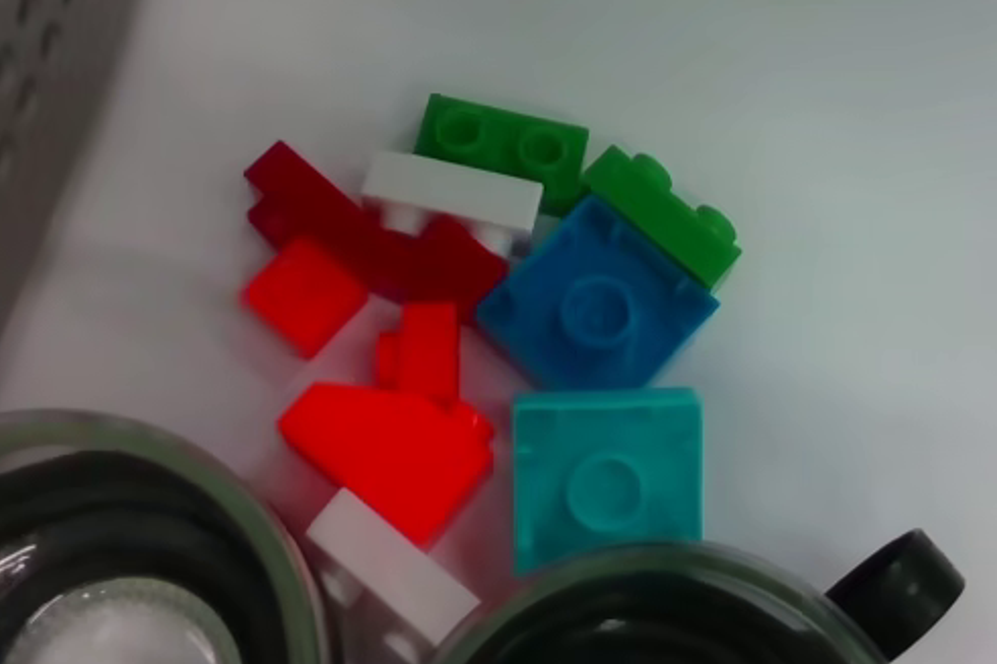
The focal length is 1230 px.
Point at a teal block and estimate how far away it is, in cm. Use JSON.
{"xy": [610, 476], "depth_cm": 20.5}
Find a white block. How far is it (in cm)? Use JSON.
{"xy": [449, 193], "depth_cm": 22.3}
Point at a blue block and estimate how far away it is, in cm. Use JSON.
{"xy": [597, 297], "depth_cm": 22.4}
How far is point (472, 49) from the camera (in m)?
0.248
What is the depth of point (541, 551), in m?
0.204
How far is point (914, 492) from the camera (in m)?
0.224
